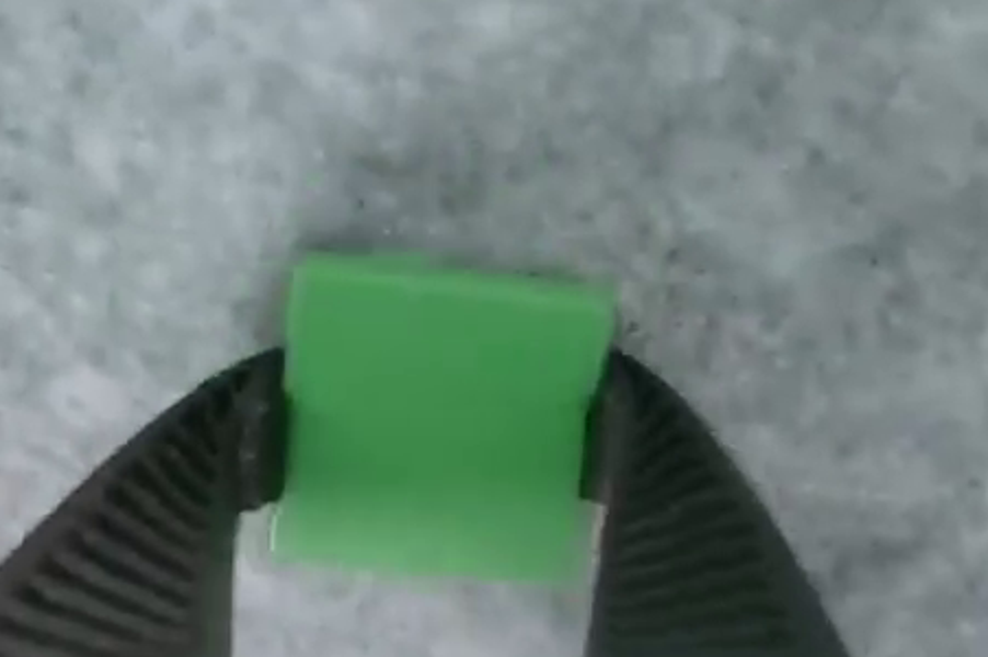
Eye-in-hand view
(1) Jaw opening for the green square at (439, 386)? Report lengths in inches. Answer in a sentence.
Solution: The width of the green square at (439, 386) is 1.2 in.
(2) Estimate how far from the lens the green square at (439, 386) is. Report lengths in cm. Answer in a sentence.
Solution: The range from the camera to the green square at (439, 386) is 10.5 cm.
